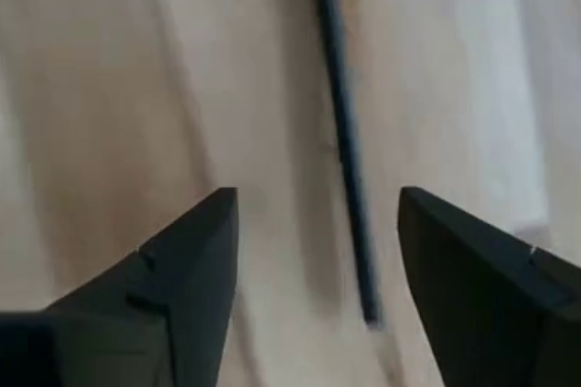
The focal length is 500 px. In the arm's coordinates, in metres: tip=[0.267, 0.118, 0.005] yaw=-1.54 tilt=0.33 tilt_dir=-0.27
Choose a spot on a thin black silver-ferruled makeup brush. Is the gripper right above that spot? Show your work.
Thin black silver-ferruled makeup brush: at (333, 44)
Spot straight below the gripper: (314, 189)
Gap right in the image ~ 0.005 m
Gap up in the image ~ 0.038 m
Image right, in the arm's axes = (cos(yaw), sin(yaw)) = (cos(-1.54), sin(-1.54)) = (0.031, -1.000)
Image up, in the arm's axes = (-sin(yaw), cos(yaw)) = (1.000, 0.031)
Move = gap right * image right + gap up * image up = 0.005 * (0.031, -1.000) + 0.038 * (1.000, 0.031) = (0.038, -0.004) m
Goal = tip + move = (0.267, 0.118) + (0.038, -0.004) = (0.305, 0.114) m
Distance to move = sqrt(0.038**2 + (-0.004)**2) = 0.038 m
Lined up (within 0.02 m)? 0.038 >= 0.02, so no
